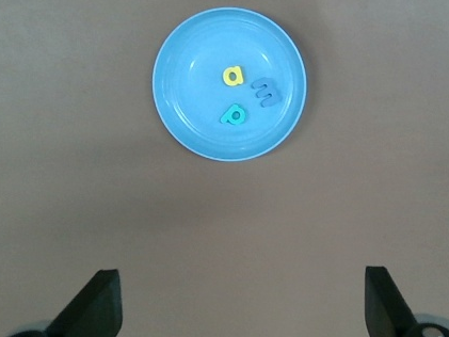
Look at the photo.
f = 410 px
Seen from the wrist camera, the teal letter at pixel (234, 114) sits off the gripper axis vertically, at 35 millimeters up.
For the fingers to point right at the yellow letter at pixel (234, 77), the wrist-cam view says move up.
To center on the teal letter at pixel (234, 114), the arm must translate left.
